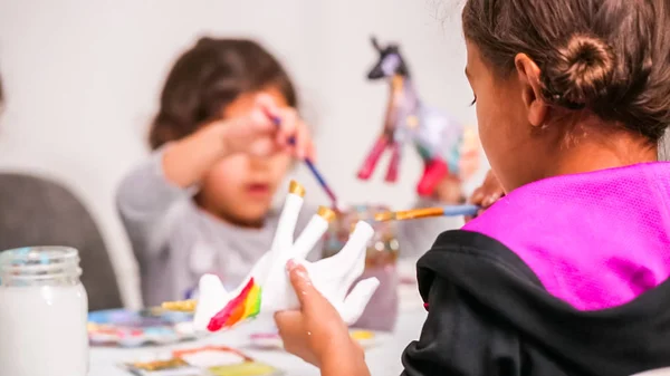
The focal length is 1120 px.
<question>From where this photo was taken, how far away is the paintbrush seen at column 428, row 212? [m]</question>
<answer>~1.050 meters</answer>
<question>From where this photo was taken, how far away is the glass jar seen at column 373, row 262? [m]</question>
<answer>~1.188 meters</answer>
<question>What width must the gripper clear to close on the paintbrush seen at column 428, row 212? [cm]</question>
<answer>~0.9 centimeters</answer>
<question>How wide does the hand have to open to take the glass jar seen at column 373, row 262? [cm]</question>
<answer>~7.8 centimeters</answer>
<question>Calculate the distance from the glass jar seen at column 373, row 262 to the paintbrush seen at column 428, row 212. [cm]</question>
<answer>~15.6 centimeters</answer>
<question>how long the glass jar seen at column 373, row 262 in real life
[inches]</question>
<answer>~5.4 inches</answer>
